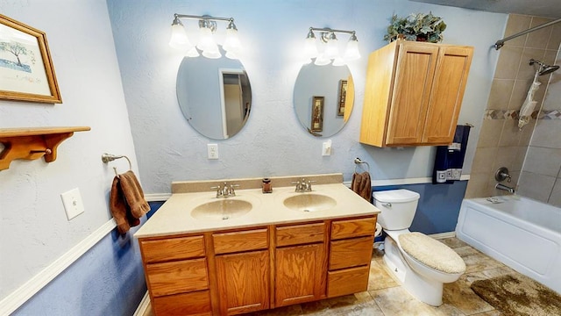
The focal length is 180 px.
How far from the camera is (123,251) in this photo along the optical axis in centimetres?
122

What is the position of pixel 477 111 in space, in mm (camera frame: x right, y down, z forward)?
(1930, -451, 1812)

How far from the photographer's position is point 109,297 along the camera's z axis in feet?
3.49

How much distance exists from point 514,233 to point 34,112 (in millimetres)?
3365

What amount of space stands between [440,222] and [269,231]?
2.09 m

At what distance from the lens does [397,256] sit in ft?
5.48

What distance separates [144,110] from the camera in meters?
1.34

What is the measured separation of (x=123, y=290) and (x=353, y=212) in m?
1.57

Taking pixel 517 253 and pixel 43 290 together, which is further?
pixel 517 253

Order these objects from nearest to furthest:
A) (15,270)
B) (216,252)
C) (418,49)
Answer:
1. (15,270)
2. (216,252)
3. (418,49)

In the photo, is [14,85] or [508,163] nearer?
[14,85]

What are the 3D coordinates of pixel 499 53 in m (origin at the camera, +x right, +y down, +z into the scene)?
(2.04, -0.98, 1.72)

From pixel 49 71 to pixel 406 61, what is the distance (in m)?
1.95

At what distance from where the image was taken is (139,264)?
1.39 metres

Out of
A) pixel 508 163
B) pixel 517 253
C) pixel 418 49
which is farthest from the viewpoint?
pixel 508 163

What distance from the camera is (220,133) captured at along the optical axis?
57.2 inches

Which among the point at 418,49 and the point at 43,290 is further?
the point at 418,49

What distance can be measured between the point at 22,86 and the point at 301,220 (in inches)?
52.6

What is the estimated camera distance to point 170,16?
48.8 inches

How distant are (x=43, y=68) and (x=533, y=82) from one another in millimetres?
3589

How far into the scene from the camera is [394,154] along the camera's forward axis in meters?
1.78

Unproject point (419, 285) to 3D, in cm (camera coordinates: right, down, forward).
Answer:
(108, 99, 143)

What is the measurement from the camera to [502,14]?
165 centimetres
